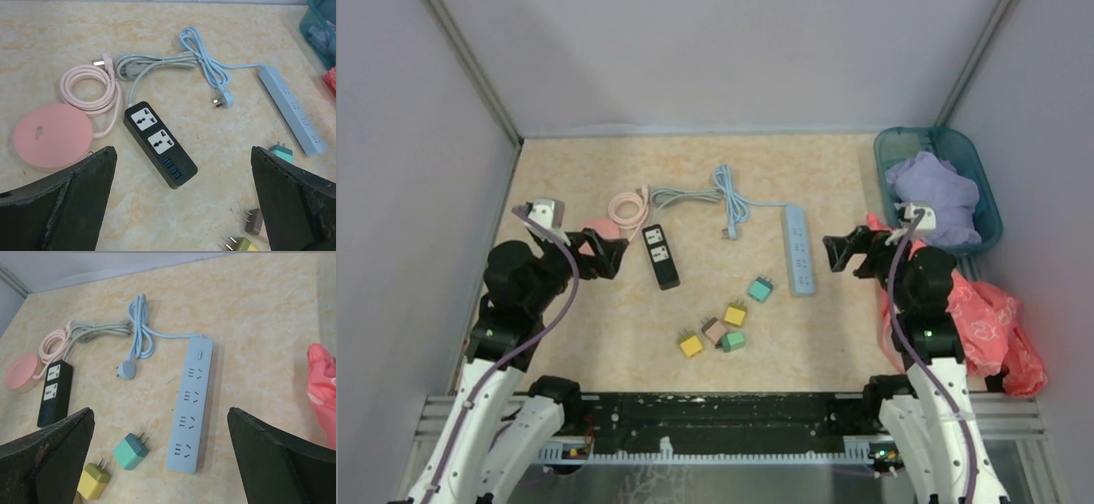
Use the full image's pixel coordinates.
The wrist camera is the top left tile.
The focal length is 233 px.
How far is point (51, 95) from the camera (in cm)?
41.1
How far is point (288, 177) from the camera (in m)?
0.097
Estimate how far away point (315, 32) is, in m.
0.681
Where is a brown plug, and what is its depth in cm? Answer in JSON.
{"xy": [255, 221], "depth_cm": 37.7}
